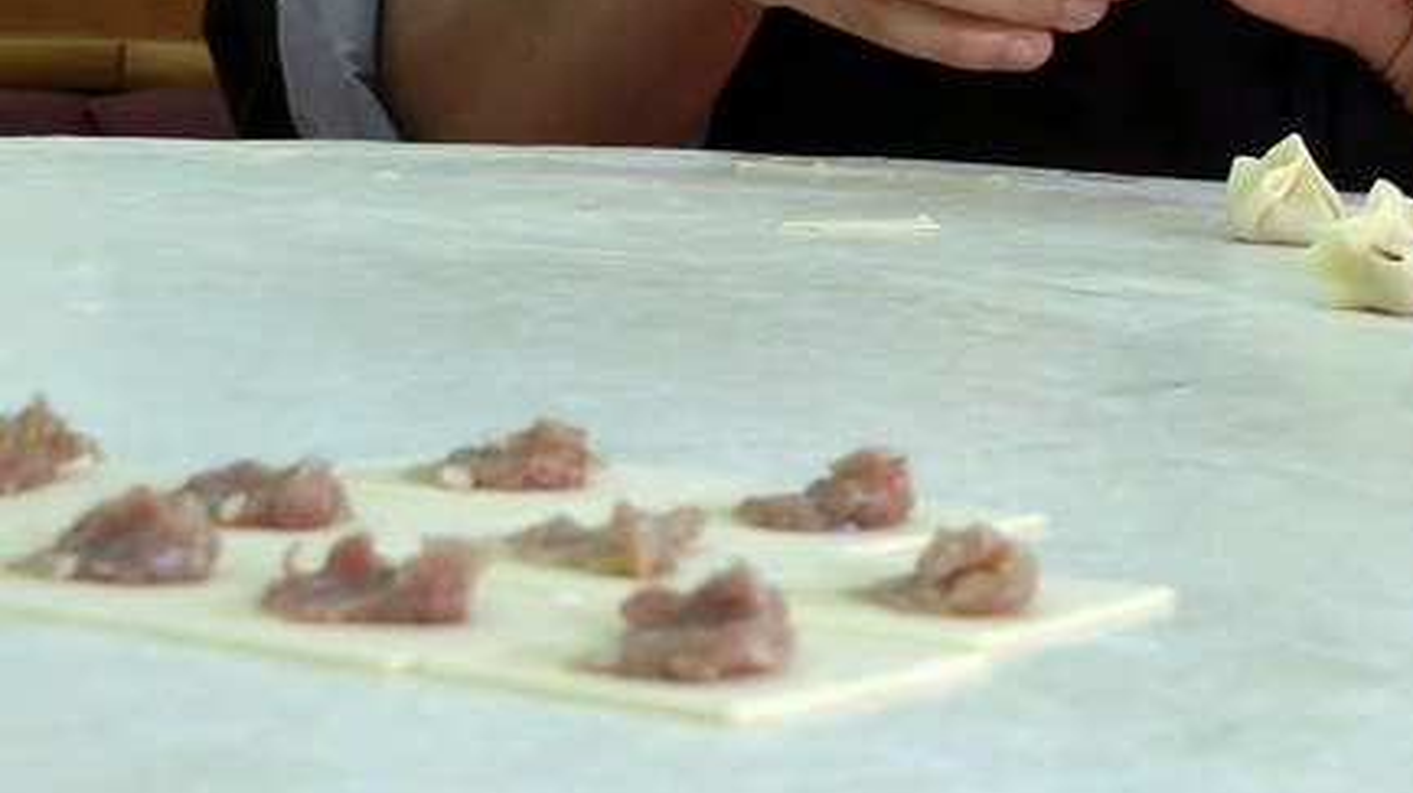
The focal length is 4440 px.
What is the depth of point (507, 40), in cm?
134.0
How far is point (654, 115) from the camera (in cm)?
137.0
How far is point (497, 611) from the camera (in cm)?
58.0
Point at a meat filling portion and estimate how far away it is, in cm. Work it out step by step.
Pixel: (380, 585)
Edge pixels: (262, 595), (478, 575)
Apparent span = sqrt((478 - 262)^2 + (595 - 575)^2) = 217 px
Actual span ≈ 2.8 cm
Depth = focal length * actual span / apparent span = 4440 * 2.8 / 217 = 57.3 cm
